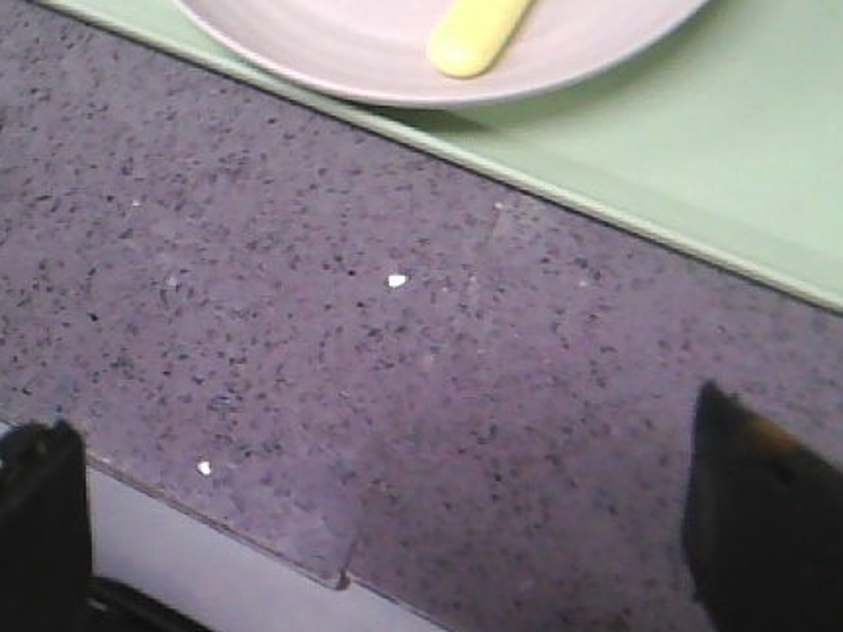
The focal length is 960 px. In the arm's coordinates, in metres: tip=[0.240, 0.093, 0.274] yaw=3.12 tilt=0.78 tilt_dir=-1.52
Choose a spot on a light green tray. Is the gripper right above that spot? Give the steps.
Light green tray: pixel (800, 139)
Spot straight below the gripper: (430, 582)
Offset right in the picture ≈ 0.122 m
Offset up in the picture ≈ 0.128 m
Picture right, in the arm's axes = (cos(yaw), sin(yaw)) = (cos(3.12), sin(3.12)) = (-1.000, 0.022)
Picture up, in the arm's axes = (-sin(yaw), cos(yaw)) = (-0.022, -1.000)
Move = offset right × picture right + offset up × picture up = 0.122 × (-1.000, 0.022) + 0.128 × (-0.022, -1.000) = (-0.125, -0.125) m
New position = tip + move = (0.240, 0.093) + (-0.125, -0.125) = (0.115, -0.032) m
Length of the move = √((-0.125)² + (-0.125)²) = 0.177 m
Lined up (within 0.02 m)? 0.177 ≥ 0.02, so no
